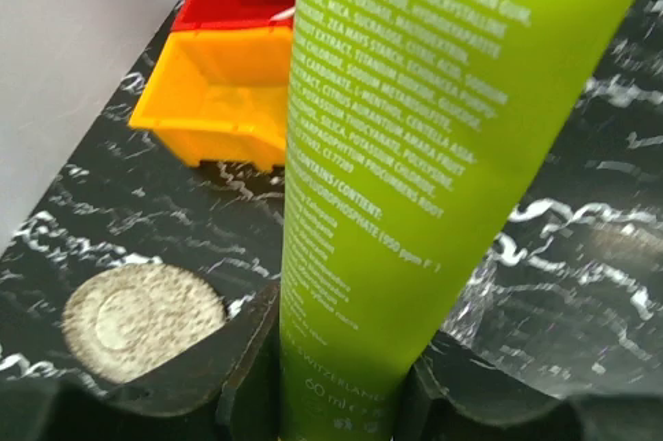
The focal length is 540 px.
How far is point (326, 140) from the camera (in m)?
0.071
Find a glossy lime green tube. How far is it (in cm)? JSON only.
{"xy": [456, 22], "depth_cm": 5.4}
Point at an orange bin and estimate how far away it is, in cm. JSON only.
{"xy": [213, 100], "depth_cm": 61.1}
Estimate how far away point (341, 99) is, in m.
0.067
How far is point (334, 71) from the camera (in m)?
0.066
